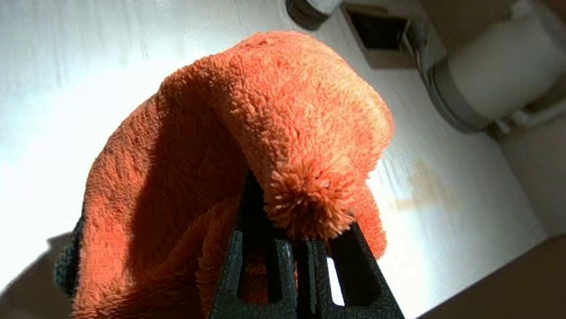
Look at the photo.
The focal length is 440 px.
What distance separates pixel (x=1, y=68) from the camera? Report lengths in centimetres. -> 37 centimetres.
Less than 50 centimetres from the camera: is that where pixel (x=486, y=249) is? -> No.
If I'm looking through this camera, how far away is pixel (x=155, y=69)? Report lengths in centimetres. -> 46 centimetres.
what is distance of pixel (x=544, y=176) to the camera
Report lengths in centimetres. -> 78 centimetres.
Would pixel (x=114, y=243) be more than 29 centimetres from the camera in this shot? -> No.
